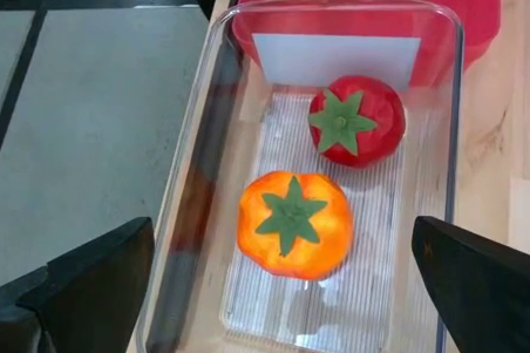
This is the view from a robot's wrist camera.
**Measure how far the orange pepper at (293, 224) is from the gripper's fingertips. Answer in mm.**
~135mm

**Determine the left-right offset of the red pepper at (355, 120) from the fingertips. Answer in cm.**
6.0cm to the right

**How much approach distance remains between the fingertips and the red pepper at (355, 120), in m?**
~0.149m

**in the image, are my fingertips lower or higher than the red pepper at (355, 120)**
lower

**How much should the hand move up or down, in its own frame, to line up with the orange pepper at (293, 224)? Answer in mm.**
60mm down

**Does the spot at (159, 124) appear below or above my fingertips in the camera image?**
above

